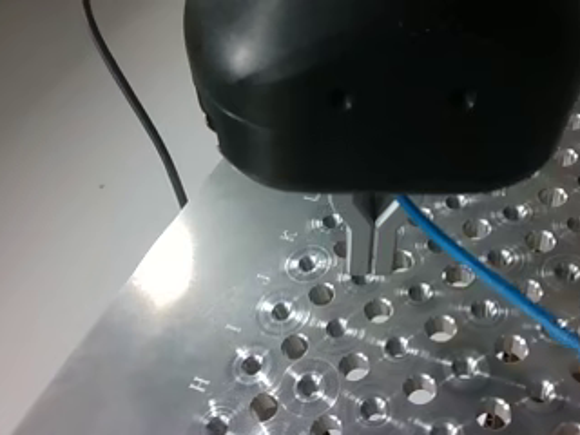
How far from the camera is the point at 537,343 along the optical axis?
0.152m

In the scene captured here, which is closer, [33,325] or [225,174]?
[225,174]

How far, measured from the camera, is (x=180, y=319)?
18.8 centimetres

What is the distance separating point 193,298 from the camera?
193mm

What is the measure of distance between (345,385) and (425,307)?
3.5 cm

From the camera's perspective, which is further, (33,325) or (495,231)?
(33,325)

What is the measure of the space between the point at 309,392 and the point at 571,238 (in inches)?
3.80

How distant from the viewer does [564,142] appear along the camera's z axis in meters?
0.198

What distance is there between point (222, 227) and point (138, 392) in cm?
6.7

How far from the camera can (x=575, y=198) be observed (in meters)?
0.181

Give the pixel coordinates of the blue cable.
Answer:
[519, 303]

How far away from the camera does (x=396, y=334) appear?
165 mm

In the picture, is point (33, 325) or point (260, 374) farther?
point (33, 325)

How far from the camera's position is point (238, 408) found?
161 mm

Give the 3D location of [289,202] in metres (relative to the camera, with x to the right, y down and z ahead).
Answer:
(0.000, -0.006, 0.213)

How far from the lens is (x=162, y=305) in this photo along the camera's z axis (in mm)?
194

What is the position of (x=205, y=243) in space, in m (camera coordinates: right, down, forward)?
(-0.031, 0.010, 0.209)

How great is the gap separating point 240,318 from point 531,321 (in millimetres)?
91
